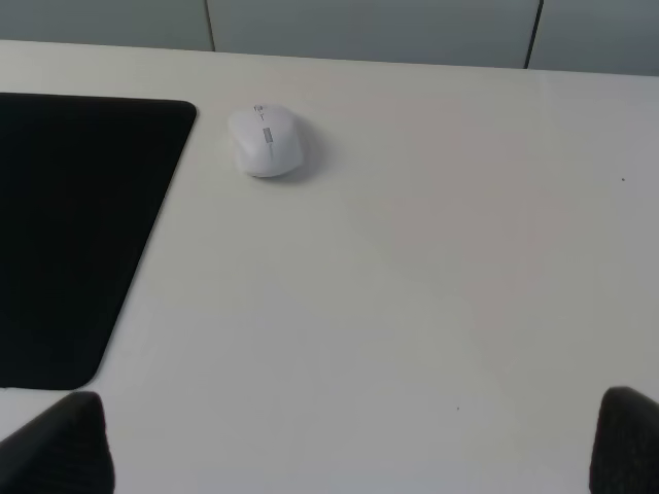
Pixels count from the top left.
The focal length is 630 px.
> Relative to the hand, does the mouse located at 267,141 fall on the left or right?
Confirmed: left.
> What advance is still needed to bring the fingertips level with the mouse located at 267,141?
Something like 42.4 centimetres.
